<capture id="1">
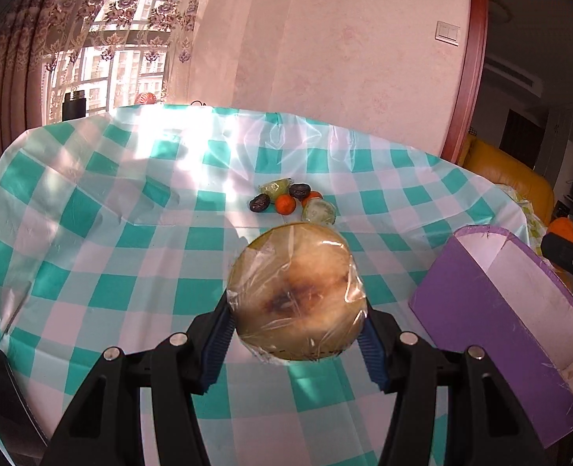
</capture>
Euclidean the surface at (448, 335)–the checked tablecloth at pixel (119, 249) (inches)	17
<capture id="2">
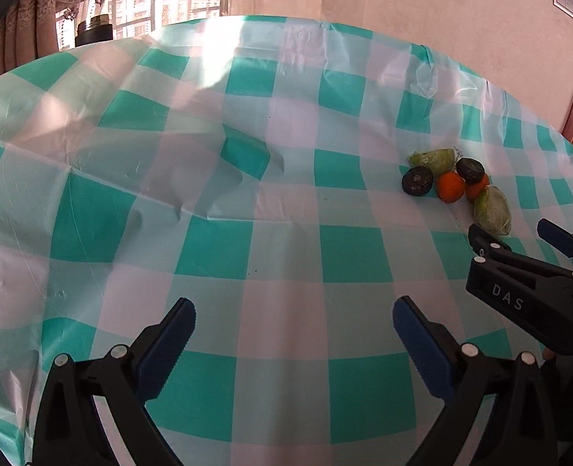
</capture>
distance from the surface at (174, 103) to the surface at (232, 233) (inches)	5
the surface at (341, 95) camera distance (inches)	10
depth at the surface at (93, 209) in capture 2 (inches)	5
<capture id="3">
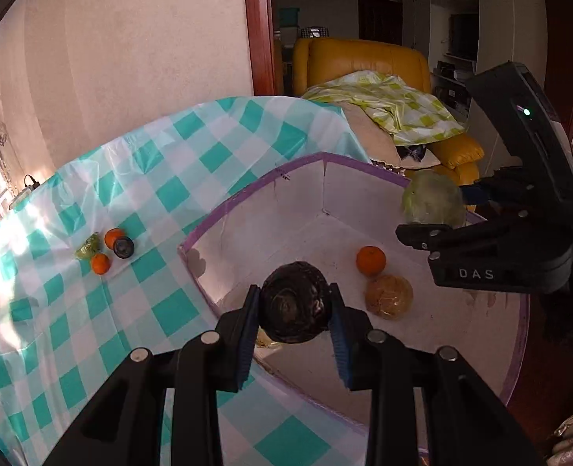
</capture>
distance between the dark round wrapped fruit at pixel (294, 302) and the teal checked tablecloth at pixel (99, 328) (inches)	14
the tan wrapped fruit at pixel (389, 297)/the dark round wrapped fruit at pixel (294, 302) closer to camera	dark round wrapped fruit
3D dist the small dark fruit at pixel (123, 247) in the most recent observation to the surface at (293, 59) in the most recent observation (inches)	52
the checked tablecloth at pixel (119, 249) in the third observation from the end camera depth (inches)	11
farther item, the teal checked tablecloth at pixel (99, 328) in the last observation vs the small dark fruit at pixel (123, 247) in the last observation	small dark fruit
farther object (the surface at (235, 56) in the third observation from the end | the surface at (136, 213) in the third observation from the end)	surface at (235, 56) in the third observation from the end
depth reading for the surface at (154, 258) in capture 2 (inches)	7
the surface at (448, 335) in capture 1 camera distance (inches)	8
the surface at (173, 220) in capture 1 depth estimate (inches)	15
